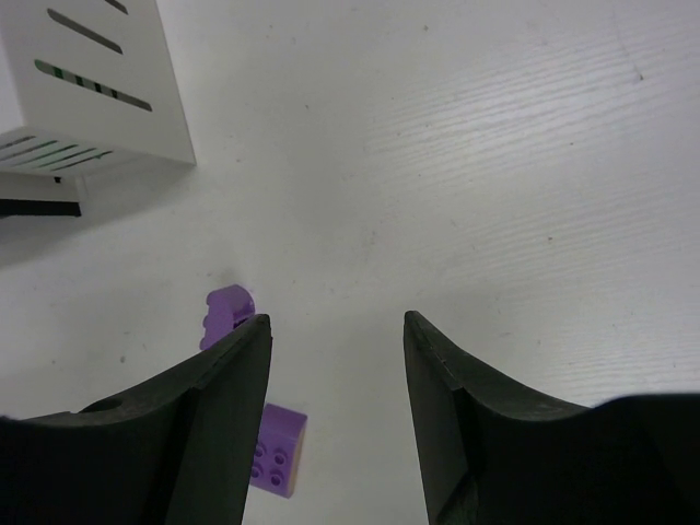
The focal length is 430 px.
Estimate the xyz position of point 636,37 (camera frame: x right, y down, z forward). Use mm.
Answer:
(156, -126, 235)

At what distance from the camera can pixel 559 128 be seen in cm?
24.9

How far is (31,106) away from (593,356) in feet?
1.051

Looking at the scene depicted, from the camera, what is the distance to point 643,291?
9.74 inches

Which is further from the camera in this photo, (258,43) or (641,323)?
(258,43)

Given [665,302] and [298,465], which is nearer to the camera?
[665,302]

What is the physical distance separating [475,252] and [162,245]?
0.224 metres

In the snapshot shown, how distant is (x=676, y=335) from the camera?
24.6 centimetres

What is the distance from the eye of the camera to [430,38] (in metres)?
0.262

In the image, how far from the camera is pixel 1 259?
0.361m

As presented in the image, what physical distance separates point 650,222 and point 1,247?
0.479 metres

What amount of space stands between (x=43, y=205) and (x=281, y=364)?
20.4 cm

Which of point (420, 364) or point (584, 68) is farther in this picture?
point (584, 68)

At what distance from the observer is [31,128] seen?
7.38 inches

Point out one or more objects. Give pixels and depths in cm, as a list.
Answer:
- purple brick [275, 465]: 29.5 cm

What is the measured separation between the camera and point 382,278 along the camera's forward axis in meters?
0.284

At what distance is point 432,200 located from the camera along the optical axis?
10.67 inches

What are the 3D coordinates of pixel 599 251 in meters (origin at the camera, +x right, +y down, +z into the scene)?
(0.145, -0.009, 0.251)
